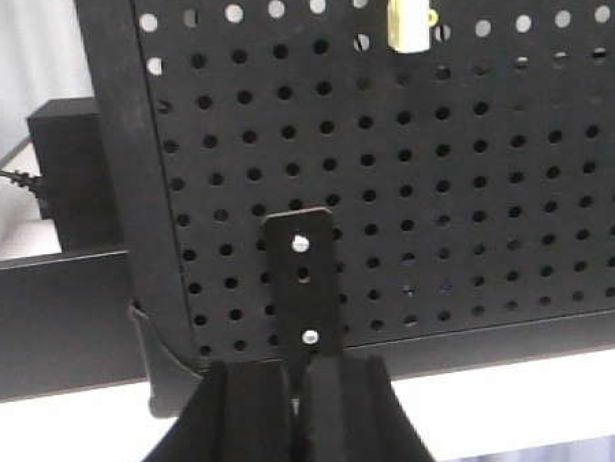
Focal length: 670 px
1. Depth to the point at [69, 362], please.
Approximately 33.1cm.
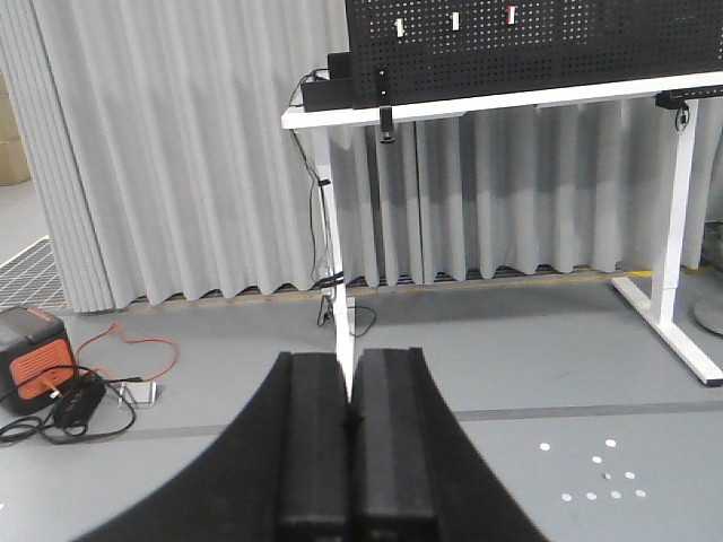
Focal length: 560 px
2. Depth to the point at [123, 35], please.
Approximately 198.2cm.
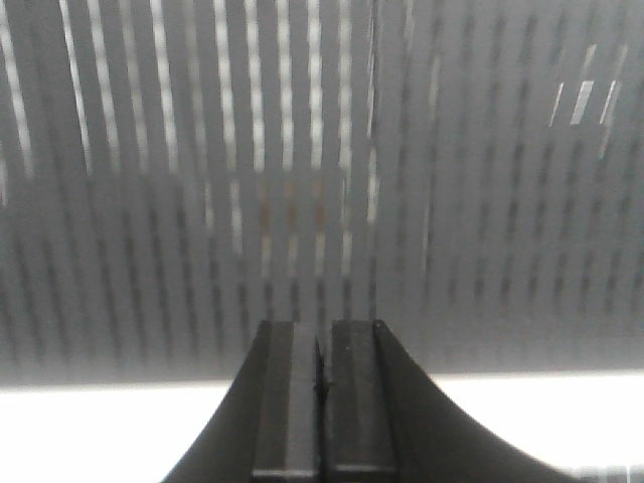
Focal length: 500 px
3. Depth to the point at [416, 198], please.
Approximately 29.5cm.
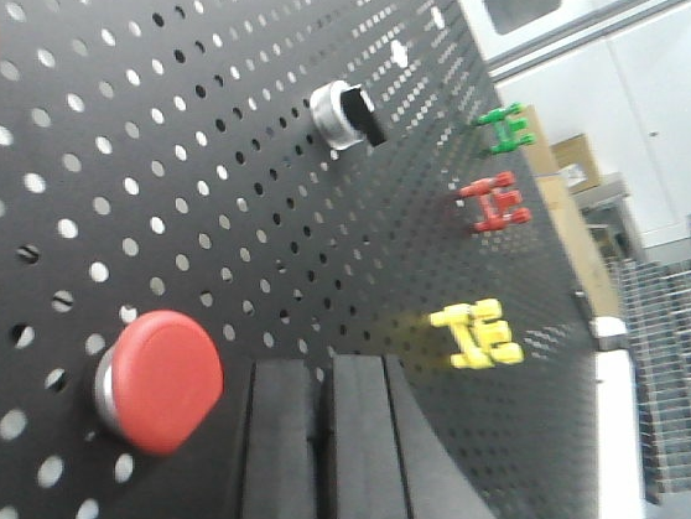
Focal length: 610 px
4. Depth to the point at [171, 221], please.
Approximately 22.4cm.
